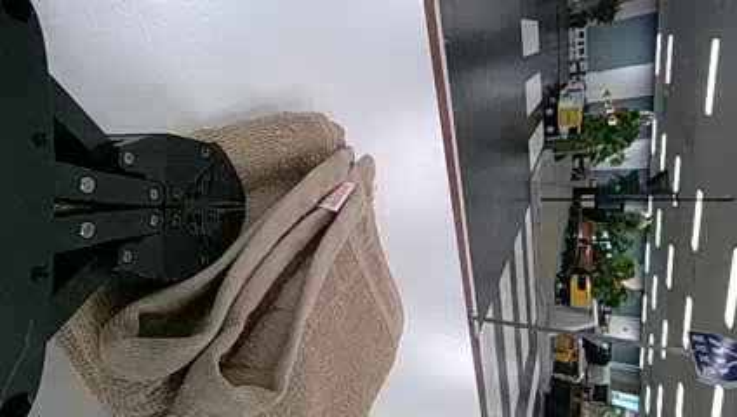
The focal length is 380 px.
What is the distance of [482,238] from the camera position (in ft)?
12.377

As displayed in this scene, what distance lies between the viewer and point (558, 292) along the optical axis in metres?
8.961

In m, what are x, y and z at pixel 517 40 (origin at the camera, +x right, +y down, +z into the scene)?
(2.119, -2.376, 5.343)

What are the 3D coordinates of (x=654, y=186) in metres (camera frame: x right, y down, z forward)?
(4.215, -0.297, 5.499)

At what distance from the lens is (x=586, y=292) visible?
803.7cm

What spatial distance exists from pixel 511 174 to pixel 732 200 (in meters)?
3.143

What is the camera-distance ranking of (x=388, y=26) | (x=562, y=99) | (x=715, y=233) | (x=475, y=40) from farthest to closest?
(x=562, y=99) → (x=715, y=233) → (x=475, y=40) → (x=388, y=26)

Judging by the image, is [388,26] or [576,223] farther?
[576,223]

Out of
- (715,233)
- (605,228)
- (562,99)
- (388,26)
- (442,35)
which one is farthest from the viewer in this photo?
(605,228)

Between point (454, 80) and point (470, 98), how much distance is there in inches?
17.31

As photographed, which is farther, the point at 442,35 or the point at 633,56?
the point at 633,56

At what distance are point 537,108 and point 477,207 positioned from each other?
14.744 feet

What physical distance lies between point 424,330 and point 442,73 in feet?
8.715

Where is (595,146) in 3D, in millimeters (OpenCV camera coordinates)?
(4704, -1249, 7760)

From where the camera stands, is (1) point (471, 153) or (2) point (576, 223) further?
(2) point (576, 223)

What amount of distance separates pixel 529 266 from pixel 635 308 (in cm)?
1015.0

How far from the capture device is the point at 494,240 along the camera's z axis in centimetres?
417.3

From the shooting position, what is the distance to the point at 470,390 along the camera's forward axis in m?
0.590

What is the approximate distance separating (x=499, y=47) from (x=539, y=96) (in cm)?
322.3

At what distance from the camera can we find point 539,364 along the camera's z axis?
7.050m

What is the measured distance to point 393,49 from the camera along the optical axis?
38.7 centimetres

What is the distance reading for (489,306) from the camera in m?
3.987

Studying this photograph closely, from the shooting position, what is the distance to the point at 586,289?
8243 millimetres
